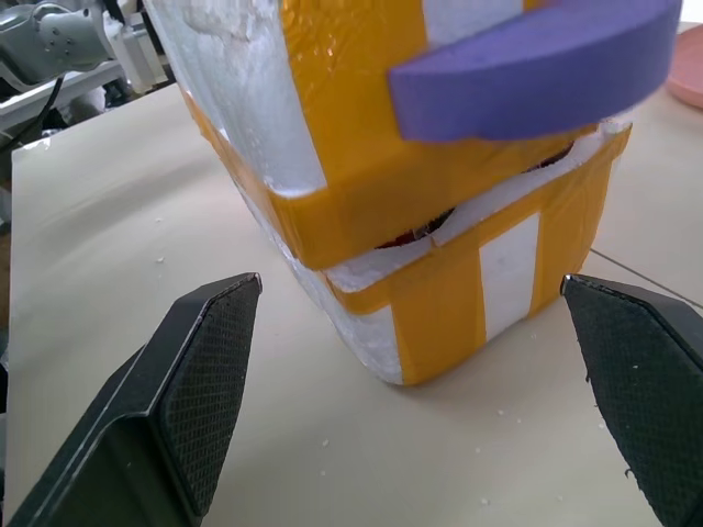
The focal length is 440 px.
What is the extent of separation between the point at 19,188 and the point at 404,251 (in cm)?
64.8

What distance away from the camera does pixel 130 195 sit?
1.670 ft

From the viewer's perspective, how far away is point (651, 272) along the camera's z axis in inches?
10.90

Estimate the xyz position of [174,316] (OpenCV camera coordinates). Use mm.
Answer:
(-29, 9, 74)

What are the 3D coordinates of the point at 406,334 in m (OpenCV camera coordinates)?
(0.029, 0.034, 0.208)

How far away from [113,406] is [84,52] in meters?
0.448

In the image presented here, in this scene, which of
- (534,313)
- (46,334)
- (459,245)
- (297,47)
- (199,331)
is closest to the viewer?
(199,331)

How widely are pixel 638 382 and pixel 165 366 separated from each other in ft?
0.257

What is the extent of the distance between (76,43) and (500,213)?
41.0 cm

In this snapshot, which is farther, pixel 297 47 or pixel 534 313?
pixel 534 313

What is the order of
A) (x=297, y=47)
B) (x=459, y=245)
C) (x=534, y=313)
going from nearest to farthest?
1. (x=297, y=47)
2. (x=459, y=245)
3. (x=534, y=313)

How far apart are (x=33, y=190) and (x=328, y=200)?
2.057 feet

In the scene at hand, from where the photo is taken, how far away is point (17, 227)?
51.6 centimetres

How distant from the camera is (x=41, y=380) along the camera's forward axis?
33.2 centimetres

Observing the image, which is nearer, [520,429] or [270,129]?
[270,129]

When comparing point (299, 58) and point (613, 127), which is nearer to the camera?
point (299, 58)

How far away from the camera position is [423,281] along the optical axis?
0.190 metres

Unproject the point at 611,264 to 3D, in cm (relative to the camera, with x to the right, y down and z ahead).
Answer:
(17.7, 0.1, 28.7)

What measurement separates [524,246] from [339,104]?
140 millimetres

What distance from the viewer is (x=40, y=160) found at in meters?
0.661

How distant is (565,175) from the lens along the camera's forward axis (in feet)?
0.645

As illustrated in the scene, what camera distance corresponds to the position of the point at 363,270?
178 millimetres

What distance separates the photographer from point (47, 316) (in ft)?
1.258
